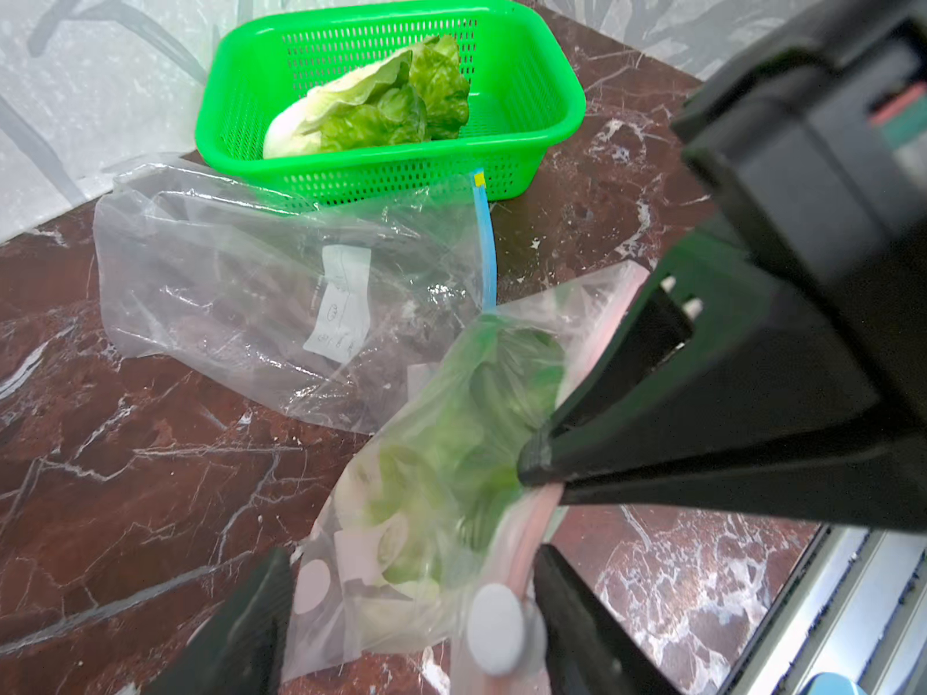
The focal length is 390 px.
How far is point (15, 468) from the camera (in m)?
0.317
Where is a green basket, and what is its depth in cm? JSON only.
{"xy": [284, 54], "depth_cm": 48.8}
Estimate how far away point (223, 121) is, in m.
0.395
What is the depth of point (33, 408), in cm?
34.3
